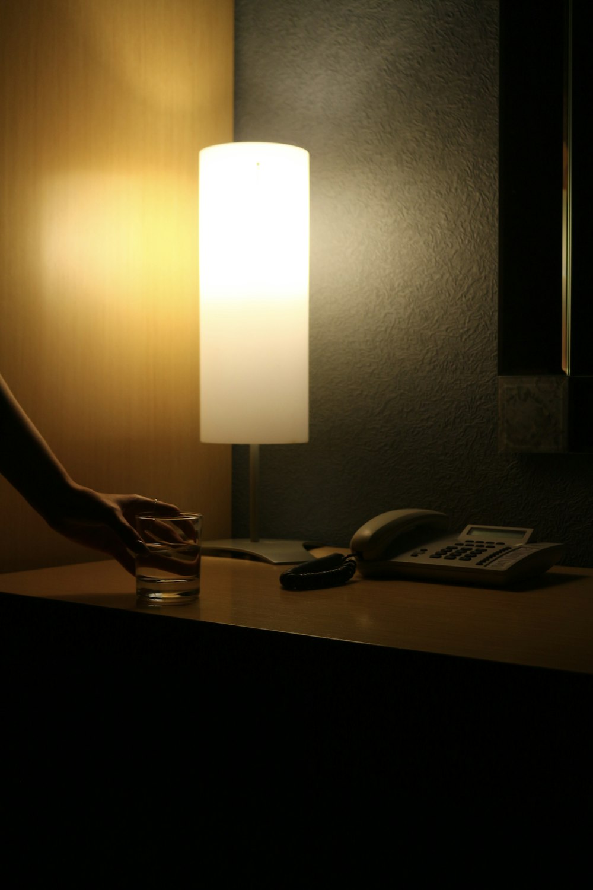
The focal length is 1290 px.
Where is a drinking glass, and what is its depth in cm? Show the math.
Position in the image: (169, 558)
Opposite edges: (165, 604), (172, 515)
Apparent size = √((172 - 165)² + (604 - 515)²) = 89 px
Real size ≈ 8.4 cm
Distance = focal length · real size / apparent size = 1290 · 8.4 / 89 = 121.8 cm
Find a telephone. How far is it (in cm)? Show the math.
Position in the image: (448, 551)
Opposite edges: (350, 542), (560, 558)
Apparent size = √((560 - 350)² + (558 - 542)²) = 211 px
Real size ≈ 21.5 cm
Distance = focal length · real size / apparent size = 1290 · 21.5 / 211 = 131.4 cm
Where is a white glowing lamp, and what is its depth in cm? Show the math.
Position in the image: (252, 310)
Opposite edges: (252, 142), (256, 555)
Apparent size = √((256 - 252)² + (555 - 142)²) = 413 px
Real size ≈ 47.1 cm
Distance = focal length · real size / apparent size = 1290 · 47.1 / 413 = 147.1 cm
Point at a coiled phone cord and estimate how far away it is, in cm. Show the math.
Position in the image: (319, 573)
Opposite edges: (280, 582), (356, 564)
Apparent size = √((356 - 280)² + (582 - 564)²) = 78 px
Real size ≈ 7.7 cm
Distance = focal length · real size / apparent size = 1290 · 7.7 / 78 = 127.3 cm
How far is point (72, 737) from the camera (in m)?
1.231
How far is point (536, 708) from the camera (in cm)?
98.2
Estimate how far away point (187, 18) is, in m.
1.636
